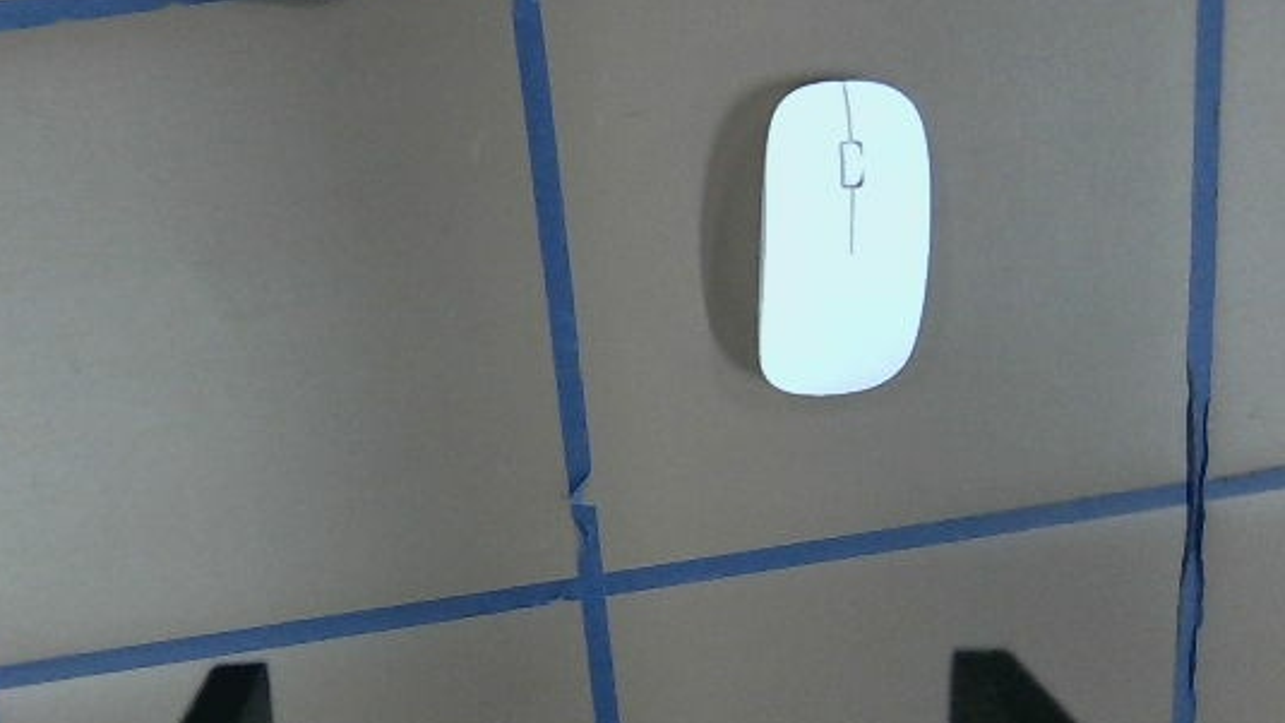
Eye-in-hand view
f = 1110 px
the mouse major axis length	11.3 cm
the mouse span across	5.9 cm
the mouse depth	37.5 cm
